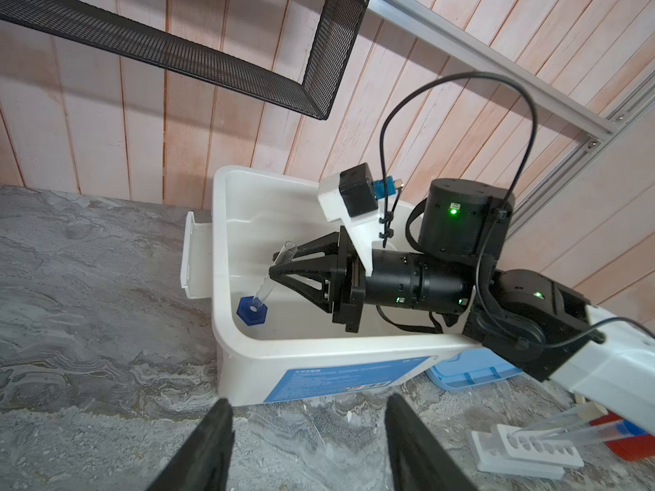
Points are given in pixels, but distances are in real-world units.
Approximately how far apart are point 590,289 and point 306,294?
30.65 inches

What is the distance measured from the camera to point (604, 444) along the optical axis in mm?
524

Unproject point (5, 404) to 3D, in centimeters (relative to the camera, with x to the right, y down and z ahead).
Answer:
(-30.1, 13.8, 23.0)

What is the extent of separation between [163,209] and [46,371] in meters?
0.278

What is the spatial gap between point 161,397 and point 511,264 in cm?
93.6

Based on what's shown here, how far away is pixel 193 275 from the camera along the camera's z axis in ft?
0.794

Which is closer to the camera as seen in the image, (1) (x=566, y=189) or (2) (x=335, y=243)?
(2) (x=335, y=243)

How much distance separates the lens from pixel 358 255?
0.278m

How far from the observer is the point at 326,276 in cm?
27.5

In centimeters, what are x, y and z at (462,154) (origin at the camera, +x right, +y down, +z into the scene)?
(30.0, -18.9, 64.6)

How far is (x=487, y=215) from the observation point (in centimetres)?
24.2

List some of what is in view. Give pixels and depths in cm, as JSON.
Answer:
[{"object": "white bin", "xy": [306, 345], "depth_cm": 20.7}]

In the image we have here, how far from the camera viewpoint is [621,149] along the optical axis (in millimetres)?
689

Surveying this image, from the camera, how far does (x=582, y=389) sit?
244 millimetres

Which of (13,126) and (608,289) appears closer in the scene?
(13,126)

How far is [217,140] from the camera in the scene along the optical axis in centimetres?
44.5

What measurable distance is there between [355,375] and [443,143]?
1.640ft

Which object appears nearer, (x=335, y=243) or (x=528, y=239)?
(x=335, y=243)
